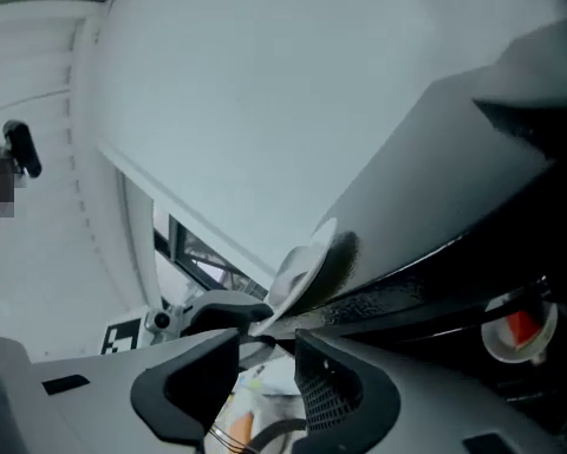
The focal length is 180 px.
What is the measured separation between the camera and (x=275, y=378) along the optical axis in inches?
56.08

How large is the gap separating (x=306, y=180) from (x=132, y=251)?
2.34m

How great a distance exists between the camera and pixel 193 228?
0.76 m

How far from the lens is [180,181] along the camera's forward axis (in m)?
0.70

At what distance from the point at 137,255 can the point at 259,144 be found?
2.23 metres

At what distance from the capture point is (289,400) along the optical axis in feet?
4.33

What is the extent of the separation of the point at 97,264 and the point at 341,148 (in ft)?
9.65

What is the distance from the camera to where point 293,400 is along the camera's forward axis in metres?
1.30

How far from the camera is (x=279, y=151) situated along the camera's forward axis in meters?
0.51

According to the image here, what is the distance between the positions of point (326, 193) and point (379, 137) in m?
0.20

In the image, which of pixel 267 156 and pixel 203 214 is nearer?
pixel 267 156

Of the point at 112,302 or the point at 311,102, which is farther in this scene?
the point at 112,302

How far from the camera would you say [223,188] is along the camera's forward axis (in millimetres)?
634

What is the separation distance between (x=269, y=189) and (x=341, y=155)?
24.0 cm

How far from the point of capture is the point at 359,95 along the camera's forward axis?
1.208 feet

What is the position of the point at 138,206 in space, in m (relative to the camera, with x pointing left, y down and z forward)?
(1.261, -0.211, 1.282)

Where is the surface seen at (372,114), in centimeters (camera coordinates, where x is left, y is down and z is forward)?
(-21.6, -27.1, 37.9)

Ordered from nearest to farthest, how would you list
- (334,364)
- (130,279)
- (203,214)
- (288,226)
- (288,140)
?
(334,364) < (288,140) < (288,226) < (203,214) < (130,279)

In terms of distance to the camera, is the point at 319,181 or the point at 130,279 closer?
the point at 319,181

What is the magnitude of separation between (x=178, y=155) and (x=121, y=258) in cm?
209.3

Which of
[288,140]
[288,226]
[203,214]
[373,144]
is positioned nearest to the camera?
[373,144]

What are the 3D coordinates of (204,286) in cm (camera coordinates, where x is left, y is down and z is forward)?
(71.3, 54.2, 147.1)

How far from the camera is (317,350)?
2.94 inches
